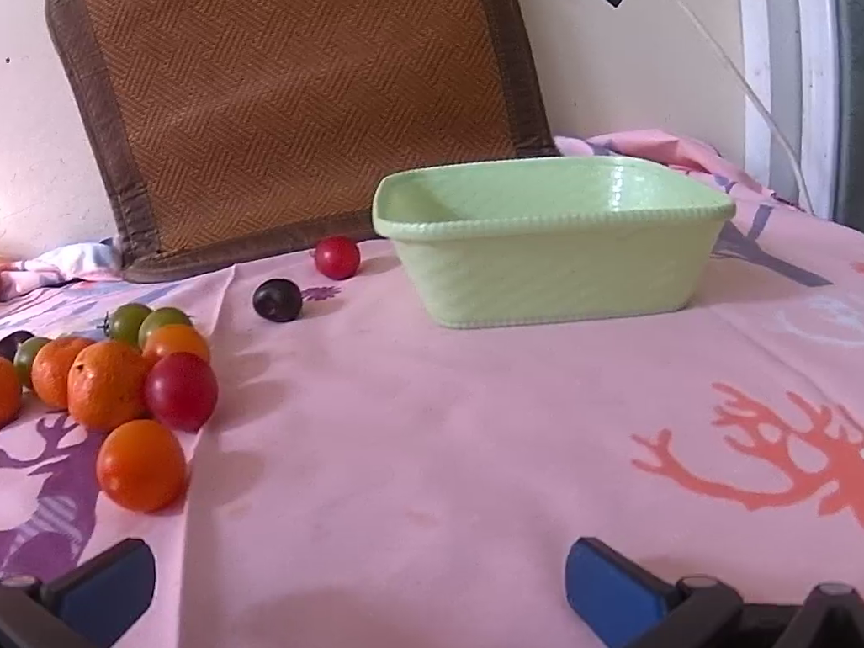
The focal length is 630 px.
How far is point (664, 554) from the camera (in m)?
0.151
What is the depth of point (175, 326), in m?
0.265
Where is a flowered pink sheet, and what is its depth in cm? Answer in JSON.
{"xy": [394, 480], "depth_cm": 19.5}
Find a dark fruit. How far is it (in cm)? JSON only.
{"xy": [277, 301], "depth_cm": 31.2}
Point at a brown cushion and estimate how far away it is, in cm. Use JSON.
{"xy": [286, 39], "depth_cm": 44.6}
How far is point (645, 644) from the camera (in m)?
0.070
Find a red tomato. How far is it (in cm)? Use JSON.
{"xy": [178, 389], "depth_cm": 22.8}
